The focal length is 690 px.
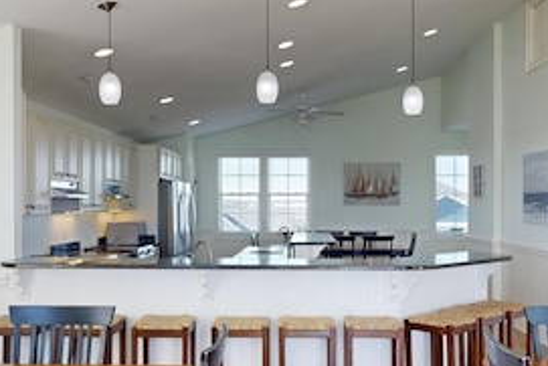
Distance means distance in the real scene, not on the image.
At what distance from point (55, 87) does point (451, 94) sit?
6.21 metres

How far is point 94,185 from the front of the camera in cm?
738

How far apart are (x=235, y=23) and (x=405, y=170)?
632 cm

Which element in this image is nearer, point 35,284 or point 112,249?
point 35,284

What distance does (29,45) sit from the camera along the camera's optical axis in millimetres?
5015

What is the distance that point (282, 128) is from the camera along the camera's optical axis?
37.1 feet

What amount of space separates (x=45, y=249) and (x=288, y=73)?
134 inches

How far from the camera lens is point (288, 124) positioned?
11.3m

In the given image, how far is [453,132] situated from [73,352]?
9.02 m

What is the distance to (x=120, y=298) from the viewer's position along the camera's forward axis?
440 cm

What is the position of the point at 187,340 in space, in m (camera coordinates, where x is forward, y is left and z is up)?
(4.14, 0.53, -0.96)

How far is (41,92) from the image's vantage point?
6.24 metres

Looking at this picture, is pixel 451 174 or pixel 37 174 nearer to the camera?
pixel 37 174

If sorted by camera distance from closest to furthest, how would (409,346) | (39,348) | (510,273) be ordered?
(39,348) < (409,346) < (510,273)

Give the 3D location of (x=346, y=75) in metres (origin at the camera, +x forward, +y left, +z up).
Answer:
(8.88, -0.94, 1.38)

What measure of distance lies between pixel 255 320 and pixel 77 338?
1376 millimetres

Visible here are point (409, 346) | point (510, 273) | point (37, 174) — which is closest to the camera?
point (409, 346)

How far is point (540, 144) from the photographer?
6544 mm

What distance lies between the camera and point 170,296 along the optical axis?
438cm

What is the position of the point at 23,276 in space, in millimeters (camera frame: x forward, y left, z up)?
(4470, 1636, -610)

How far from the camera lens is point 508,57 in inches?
299

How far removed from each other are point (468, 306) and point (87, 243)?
465 centimetres

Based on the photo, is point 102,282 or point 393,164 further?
point 393,164
